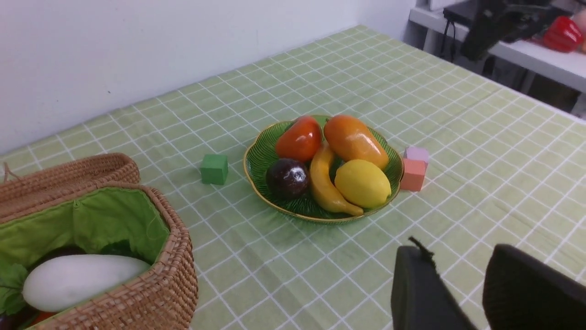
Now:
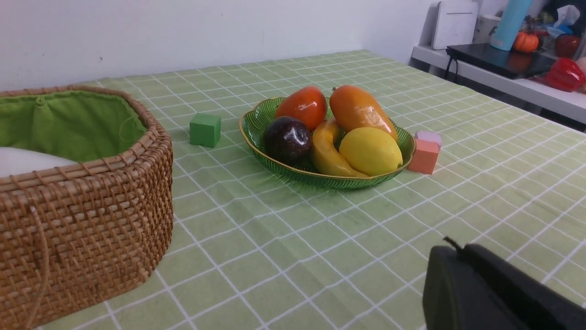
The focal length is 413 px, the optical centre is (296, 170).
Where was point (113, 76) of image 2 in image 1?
[123, 105]
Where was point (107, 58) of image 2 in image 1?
[115, 91]
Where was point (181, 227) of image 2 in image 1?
[204, 279]
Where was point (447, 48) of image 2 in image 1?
[444, 11]
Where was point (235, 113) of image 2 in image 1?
[239, 138]
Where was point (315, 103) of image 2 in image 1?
[310, 134]
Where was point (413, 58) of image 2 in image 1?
[410, 22]
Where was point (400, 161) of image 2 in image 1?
[389, 193]
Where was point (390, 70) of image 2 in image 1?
[386, 54]
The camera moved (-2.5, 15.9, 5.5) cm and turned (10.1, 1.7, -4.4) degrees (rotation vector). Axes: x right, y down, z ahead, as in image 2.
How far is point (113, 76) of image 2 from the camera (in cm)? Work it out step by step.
In image 1: (123, 105)
Lens distortion: small
With the camera's turn undone = (123, 105) rotated by (-10.1, -1.7, 4.4) degrees = (114, 164)
Disparity in y = 164 - 76 = 88 px
Pixels from centre = 164 - 170 = -6 px
Depth = (focal length × move down - pixels from centre × move ahead) / disparity = (413 × 15.9 - (-6) × 5.5) / 88 = (6566.7 - (-33)) / 88 = 6599.7 / 88 = 75.0 cm
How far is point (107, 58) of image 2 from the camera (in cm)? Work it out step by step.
In image 1: (115, 91)
Lens distortion: small
With the camera's turn undone = (115, 91) rotated by (-10.1, -1.7, 4.4) degrees = (108, 150)
Disparity in y = 150 - 58 = 92 px
Pixels from centre = 150 - 170 = -20 px
Depth = (focal length × move down - pixels from centre × move ahead) / disparity = (413 × 15.9 - (-20) × 5.5) / 92 = (6566.7 - (-110)) / 92 = 6676.7 / 92 = 72.6 cm
